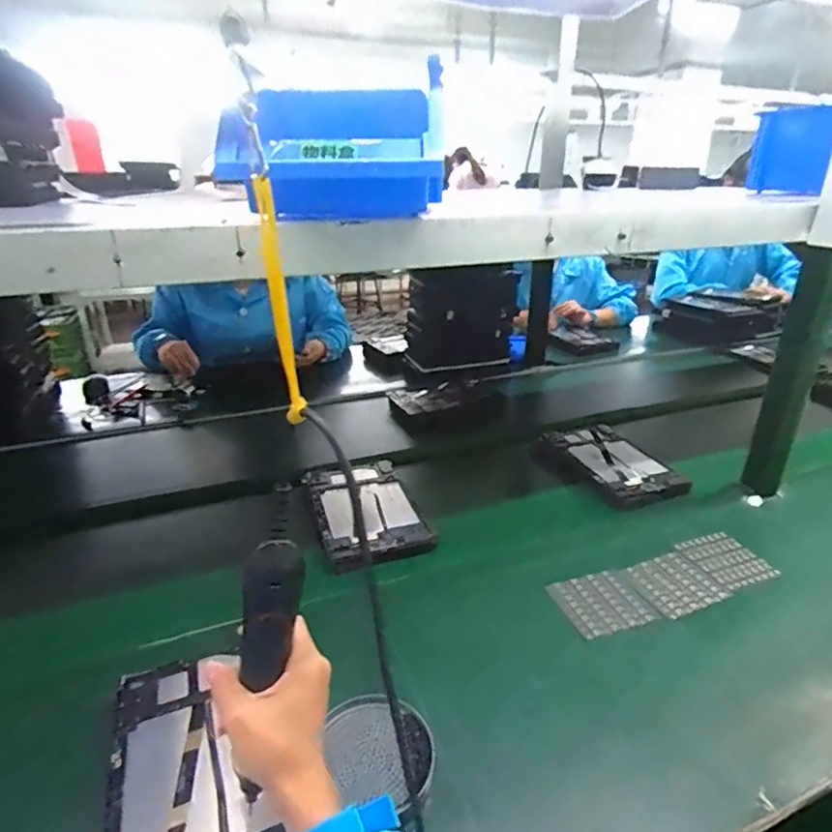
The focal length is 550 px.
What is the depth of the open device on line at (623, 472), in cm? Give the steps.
Opposite edges: (537, 442), (691, 486)
Actual size: about 28.8 cm
Size in the image = sqrt((691 - 537)^2 + (486 - 442)^2) = 160 px
Depth = focal length * actual size / size in the image = 550 * 28.8 / 160 = 99.0 cm
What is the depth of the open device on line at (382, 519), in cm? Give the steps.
Opposite edges: (318, 537), (420, 512)
Actual size: about 16.4 cm
Size in the image = sqrt((420 - 318)^2 + (537 - 512)^2) = 105 px
Depth = focal length * actual size / size in the image = 550 * 16.4 / 105 = 85.9 cm
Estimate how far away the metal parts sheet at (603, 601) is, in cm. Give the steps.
Opposite edges: (546, 586), (660, 618)
Actual size: about 15.0 cm
Size in the image = sqrt((660 - 546)^2 + (618 - 586)^2) = 118 px
Depth = focal length * actual size / size in the image = 550 * 15.0 / 118 = 69.9 cm
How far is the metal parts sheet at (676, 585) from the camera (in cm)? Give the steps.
Opposite edges: (622, 573), (730, 595)
Actual size: about 14.8 cm
Size in the image = sqrt((730 - 622)^2 + (595 - 573)^2) = 110 px
Depth = focal length * actual size / size in the image = 550 * 14.8 / 110 = 74.0 cm
